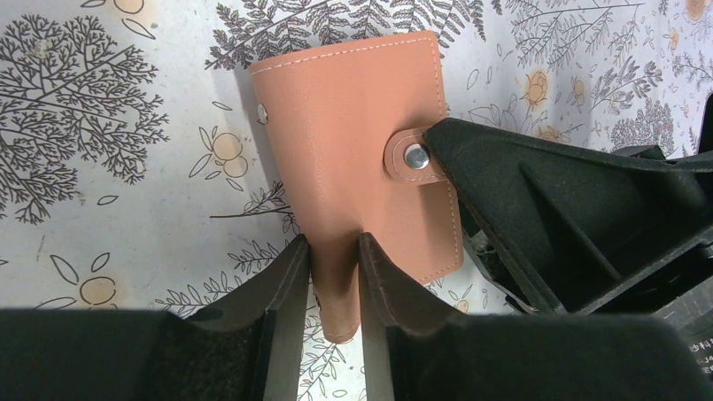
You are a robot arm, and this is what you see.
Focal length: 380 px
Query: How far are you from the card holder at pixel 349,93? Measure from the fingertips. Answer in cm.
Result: ~5.6 centimetres
